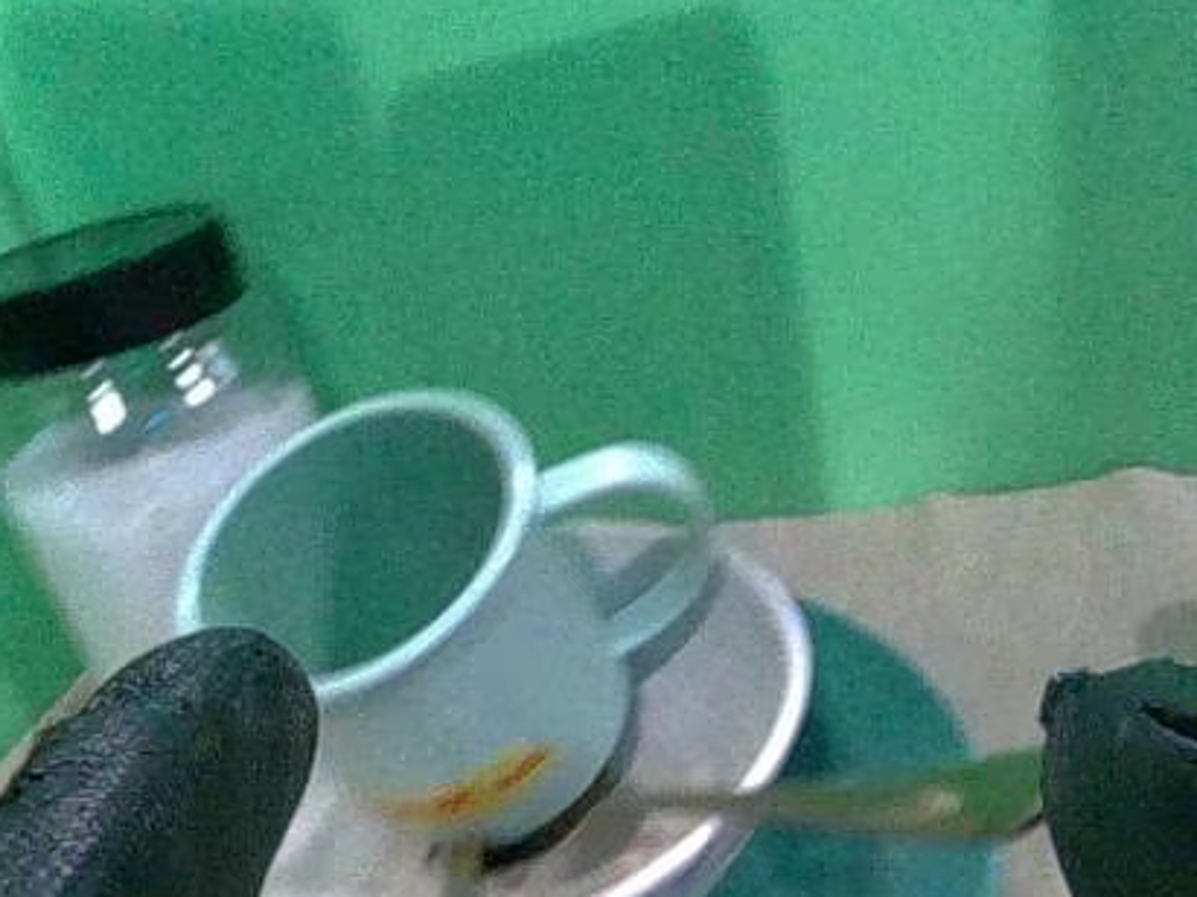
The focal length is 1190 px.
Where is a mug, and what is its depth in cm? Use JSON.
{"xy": [455, 697], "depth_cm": 23.0}
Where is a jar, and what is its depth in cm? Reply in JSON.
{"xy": [123, 423], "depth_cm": 35.0}
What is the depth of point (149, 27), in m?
0.38
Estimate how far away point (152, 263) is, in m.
0.34
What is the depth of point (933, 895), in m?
0.23
